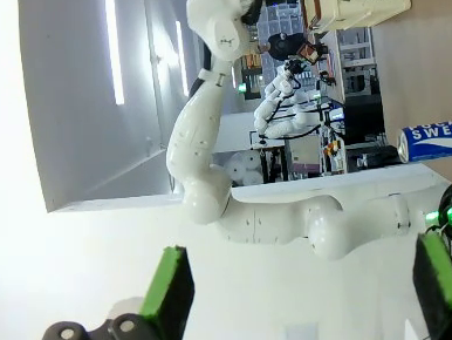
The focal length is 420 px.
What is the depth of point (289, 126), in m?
3.611
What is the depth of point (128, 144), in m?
3.573
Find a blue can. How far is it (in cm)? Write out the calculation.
Pixel: (423, 143)
Endpoints: (439, 123), (444, 156)
Apparent span = √((444 - 439)² + (156 - 123)²) = 33 px
Physical span ≈ 4.6 cm
Distance from the camera = focal length × physical span / apparent span = 420 × 4.6 / 33 = 58.5 cm
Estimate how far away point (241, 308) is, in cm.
222.3
